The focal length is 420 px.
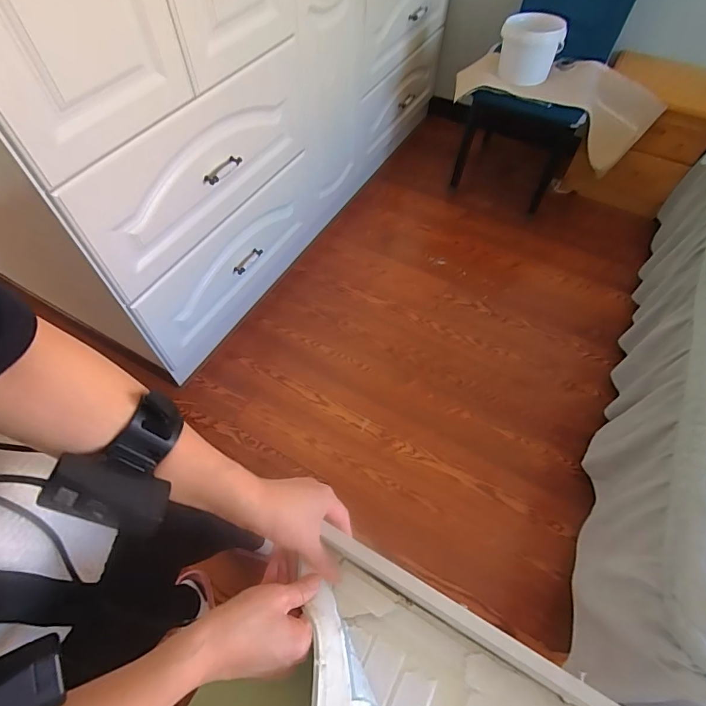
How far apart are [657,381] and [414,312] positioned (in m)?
0.744

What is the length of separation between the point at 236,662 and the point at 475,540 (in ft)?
3.052

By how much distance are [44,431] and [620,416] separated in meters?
1.273

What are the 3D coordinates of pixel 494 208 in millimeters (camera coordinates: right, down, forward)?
(634, -647, 1865)

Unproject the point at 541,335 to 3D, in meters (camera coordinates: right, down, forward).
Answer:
(0.657, -0.060, 1.444)

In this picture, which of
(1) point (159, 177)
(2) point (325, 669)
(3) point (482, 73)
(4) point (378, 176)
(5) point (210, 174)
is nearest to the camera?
(2) point (325, 669)

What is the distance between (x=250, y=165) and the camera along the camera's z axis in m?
1.110

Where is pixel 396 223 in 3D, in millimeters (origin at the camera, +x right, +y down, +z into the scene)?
(183, -547, 1752)

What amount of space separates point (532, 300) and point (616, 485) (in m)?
0.712

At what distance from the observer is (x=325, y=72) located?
127.2 cm

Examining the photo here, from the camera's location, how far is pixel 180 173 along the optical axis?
94.6 cm

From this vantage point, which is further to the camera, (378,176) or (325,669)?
(378,176)

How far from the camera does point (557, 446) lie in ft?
4.037

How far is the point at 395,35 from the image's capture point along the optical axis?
5.175ft

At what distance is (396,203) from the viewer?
1.828 meters

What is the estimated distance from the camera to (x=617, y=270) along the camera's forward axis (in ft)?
5.409

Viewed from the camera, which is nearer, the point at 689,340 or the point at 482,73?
the point at 689,340

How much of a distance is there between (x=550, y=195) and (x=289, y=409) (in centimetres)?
153.2

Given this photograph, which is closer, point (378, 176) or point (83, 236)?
point (83, 236)

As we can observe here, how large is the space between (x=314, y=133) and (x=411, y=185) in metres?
0.678

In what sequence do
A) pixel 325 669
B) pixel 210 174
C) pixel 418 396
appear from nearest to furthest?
1. pixel 325 669
2. pixel 210 174
3. pixel 418 396

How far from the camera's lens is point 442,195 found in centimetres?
189.2

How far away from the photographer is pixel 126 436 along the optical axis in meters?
0.284
